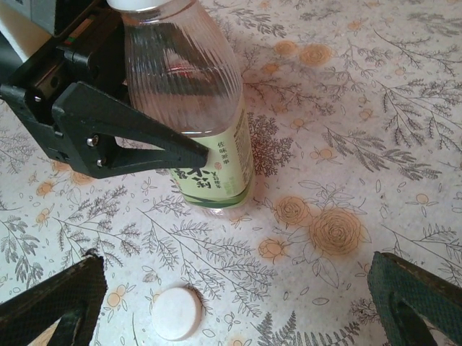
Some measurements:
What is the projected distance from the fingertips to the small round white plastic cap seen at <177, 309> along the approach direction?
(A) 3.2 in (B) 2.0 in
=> A
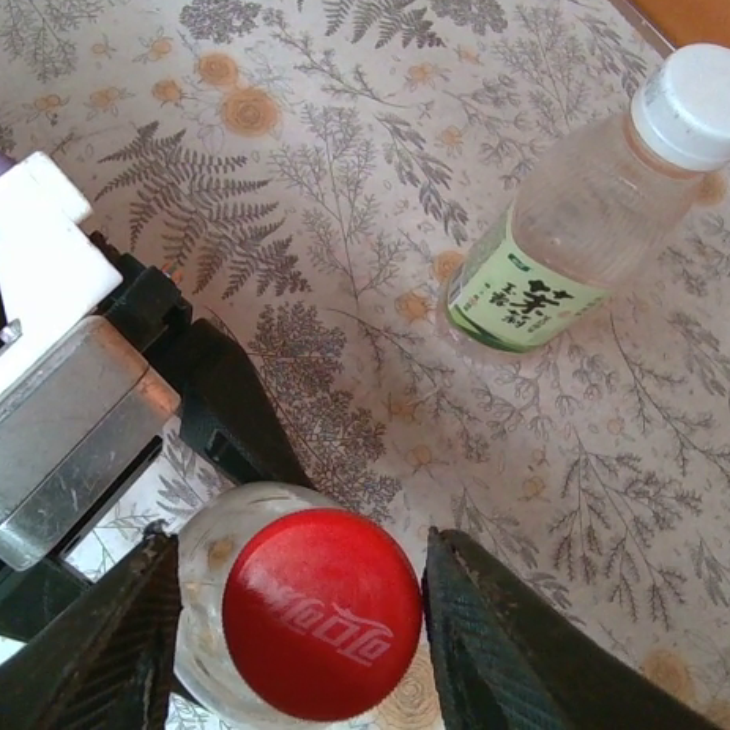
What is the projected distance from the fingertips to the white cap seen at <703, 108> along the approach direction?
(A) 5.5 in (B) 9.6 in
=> A
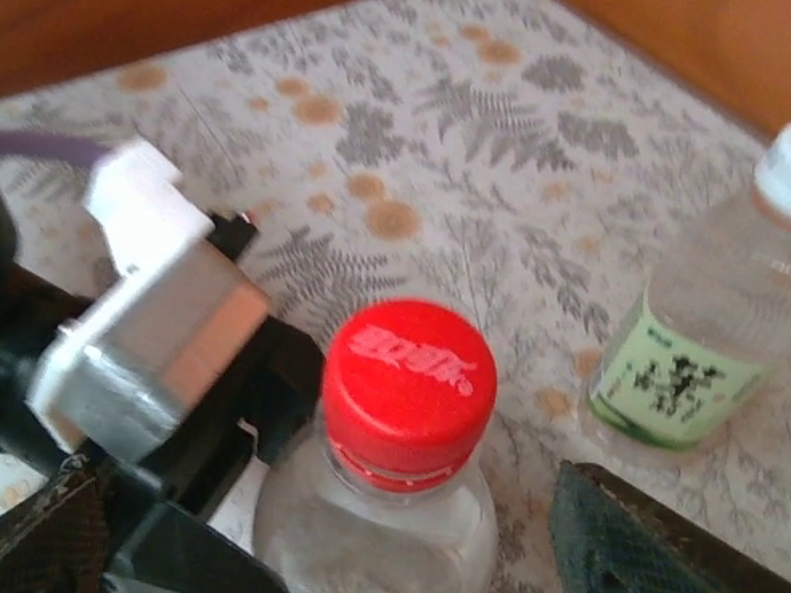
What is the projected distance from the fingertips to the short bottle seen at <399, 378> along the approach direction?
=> 0.5 in.
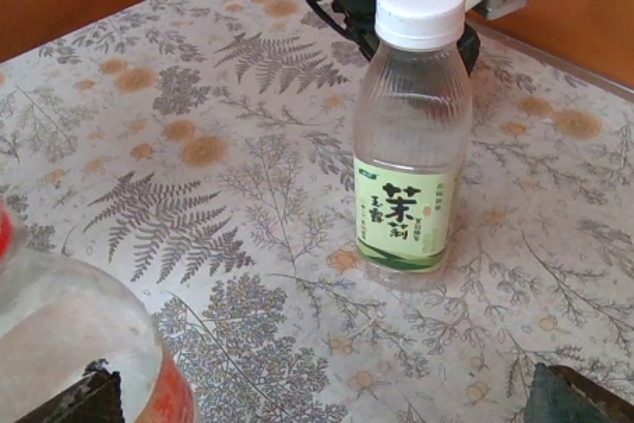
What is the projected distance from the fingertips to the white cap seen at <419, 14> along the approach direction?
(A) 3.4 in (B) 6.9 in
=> B
